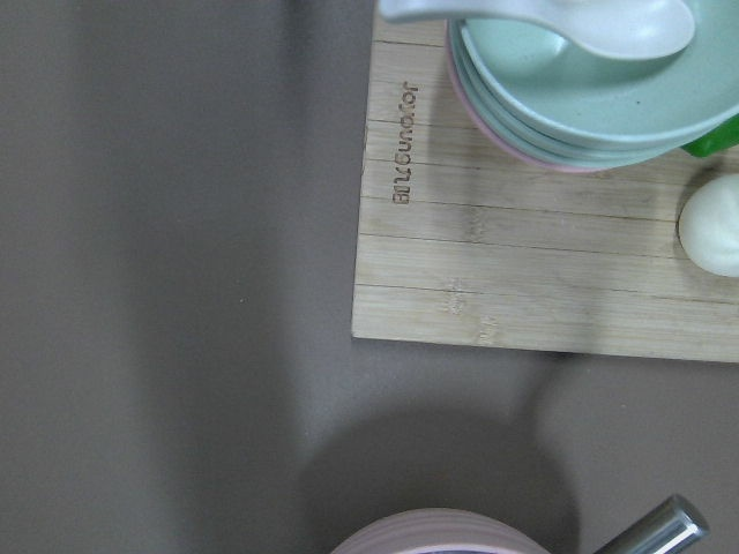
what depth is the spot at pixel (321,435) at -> 350 millimetres.
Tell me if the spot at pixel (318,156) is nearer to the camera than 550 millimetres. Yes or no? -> Yes.
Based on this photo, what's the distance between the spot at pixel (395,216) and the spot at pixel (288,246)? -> 71 millimetres.
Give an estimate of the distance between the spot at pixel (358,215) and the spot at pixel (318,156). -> 44 millimetres.
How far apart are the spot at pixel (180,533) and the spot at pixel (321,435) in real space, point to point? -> 116 millimetres.
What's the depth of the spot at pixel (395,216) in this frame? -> 323 millimetres.
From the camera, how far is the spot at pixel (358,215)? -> 335 millimetres.
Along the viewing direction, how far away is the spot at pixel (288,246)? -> 337 millimetres.
